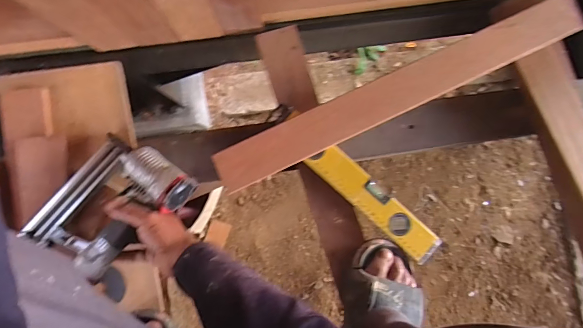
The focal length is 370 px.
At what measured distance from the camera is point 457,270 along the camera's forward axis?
1527 millimetres

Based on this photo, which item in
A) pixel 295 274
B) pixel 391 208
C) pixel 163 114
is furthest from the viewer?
pixel 295 274

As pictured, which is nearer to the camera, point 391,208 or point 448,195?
point 391,208

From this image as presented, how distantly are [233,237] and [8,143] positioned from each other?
970mm

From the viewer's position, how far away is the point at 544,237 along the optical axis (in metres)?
1.588

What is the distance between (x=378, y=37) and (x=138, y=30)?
531mm

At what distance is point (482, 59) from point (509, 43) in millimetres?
51

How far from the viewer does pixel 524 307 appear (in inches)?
59.96

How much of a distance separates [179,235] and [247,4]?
0.325 m

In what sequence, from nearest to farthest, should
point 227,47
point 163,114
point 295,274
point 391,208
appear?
point 391,208 < point 227,47 < point 163,114 < point 295,274

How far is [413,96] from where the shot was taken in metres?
0.585

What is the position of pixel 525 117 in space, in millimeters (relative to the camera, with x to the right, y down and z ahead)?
(397, -78, 622)

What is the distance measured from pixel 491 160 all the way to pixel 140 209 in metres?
1.561

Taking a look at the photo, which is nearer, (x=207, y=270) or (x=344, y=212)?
(x=207, y=270)

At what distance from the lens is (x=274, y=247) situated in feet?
4.871

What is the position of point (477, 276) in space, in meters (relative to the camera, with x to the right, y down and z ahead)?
(0.778, 0.474, 1.533)

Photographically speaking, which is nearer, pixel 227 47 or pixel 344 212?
pixel 344 212

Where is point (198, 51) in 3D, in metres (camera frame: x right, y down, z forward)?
(-0.193, -0.235, 0.785)

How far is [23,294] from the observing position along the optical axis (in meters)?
0.271

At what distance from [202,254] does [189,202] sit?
0.852m

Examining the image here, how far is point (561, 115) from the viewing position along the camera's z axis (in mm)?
617

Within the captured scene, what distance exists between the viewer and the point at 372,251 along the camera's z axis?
574 millimetres

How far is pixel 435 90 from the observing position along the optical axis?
58.5 centimetres
